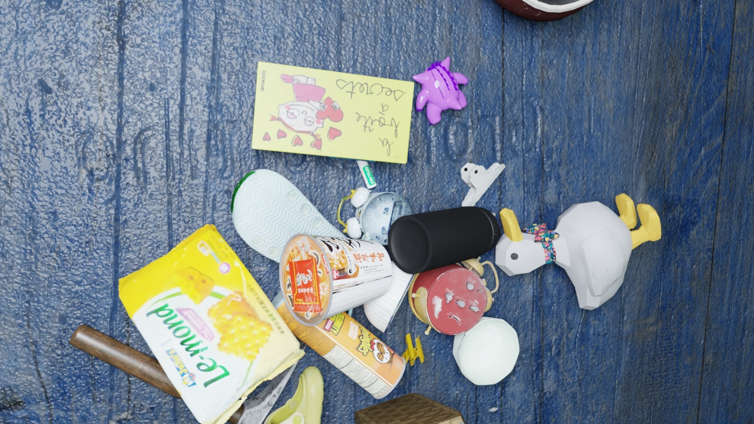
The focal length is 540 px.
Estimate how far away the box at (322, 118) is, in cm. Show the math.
Opposite edges: (254, 104), (411, 121)
Actual size across the view: about 22.7 cm
Size in pixels = sqrt((411 - 254)^2 + (121 - 104)^2) = 158 px
Distance = focal length * actual size / size in pixels = 540 * 22.7 / 158 = 77.6 cm
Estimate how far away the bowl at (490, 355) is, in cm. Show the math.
Opposite edges: (486, 316), (486, 385)
Actual size across the view: about 11.8 cm
Size in pixels = 385 - 316 = 69 px
Distance = focal length * actual size / size in pixels = 540 * 11.8 / 69 = 92.3 cm
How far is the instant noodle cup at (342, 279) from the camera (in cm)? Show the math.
Opposite edges: (279, 276), (392, 276)
Actual size across the view: about 15.8 cm
Size in pixels = 392 - 279 = 113 px
Distance = focal length * actual size / size in pixels = 540 * 15.8 / 113 = 75.5 cm
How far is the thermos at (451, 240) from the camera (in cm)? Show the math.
Opposite edges: (388, 251), (498, 222)
Actual size across the view: about 17.8 cm
Size in pixels = sqrt((498 - 388)^2 + (251 - 222)^2) = 114 px
Distance = focal length * actual size / size in pixels = 540 * 17.8 / 114 = 84.3 cm
